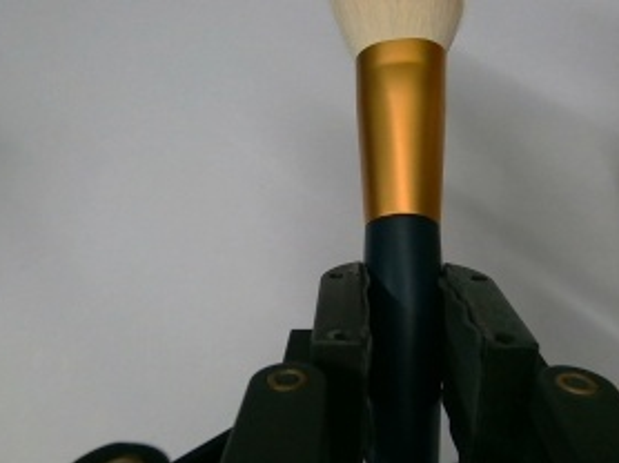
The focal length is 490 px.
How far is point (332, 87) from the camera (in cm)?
19.9
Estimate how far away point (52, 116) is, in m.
0.23
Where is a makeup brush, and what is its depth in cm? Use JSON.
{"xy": [397, 32], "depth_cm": 9.2}
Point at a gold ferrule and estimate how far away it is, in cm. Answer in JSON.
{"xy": [401, 65], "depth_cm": 9.2}
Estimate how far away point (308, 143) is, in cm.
19.2
